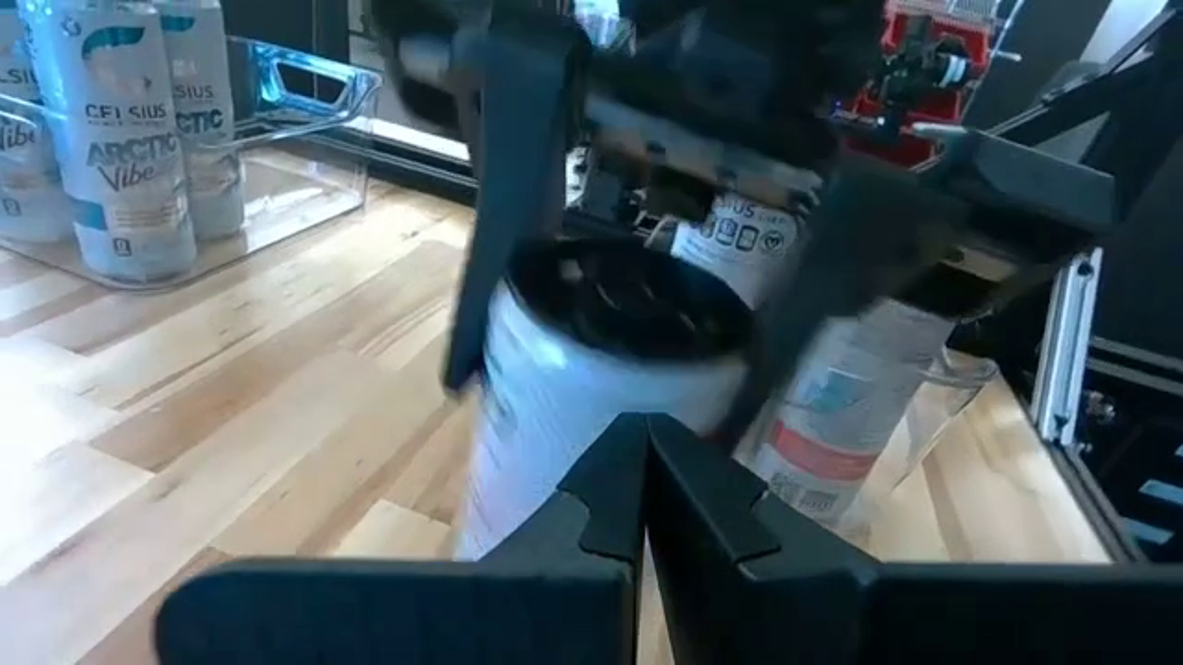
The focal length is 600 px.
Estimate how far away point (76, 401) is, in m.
0.279
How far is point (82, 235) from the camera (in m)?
0.349
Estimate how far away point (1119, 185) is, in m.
0.451
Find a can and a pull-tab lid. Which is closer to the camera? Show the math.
Can: at (97, 43), depth ≈ 29.8 cm
Pull-tab lid: at (625, 298), depth ≈ 13.6 cm
Depths: 13.6 < 29.8
Closer: pull-tab lid
